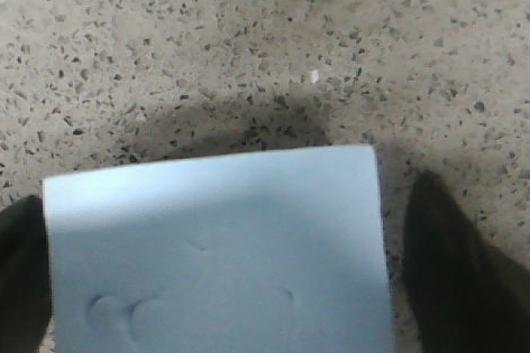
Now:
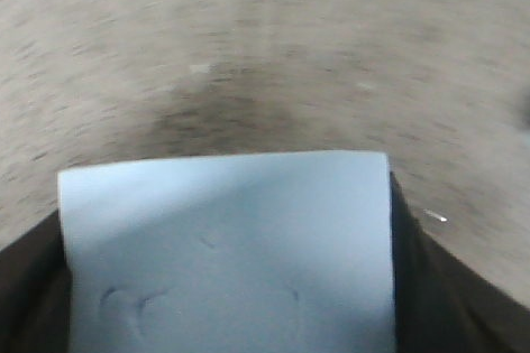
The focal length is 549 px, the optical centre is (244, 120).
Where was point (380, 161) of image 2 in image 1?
moved
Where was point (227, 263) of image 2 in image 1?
moved
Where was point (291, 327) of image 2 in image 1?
moved
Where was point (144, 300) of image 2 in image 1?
moved
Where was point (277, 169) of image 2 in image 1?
moved
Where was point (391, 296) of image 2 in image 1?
moved
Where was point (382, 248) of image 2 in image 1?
moved
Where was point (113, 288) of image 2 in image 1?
moved
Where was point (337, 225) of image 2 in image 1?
moved
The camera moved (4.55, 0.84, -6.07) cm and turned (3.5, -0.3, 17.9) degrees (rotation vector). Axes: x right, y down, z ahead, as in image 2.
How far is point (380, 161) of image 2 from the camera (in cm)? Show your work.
Same point in image 1: it moved, so can't triangulate
Depth: about 9.9 cm
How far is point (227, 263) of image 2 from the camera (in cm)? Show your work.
Same point in image 1: it moved, so can't triangulate
Depth: about 9.4 cm
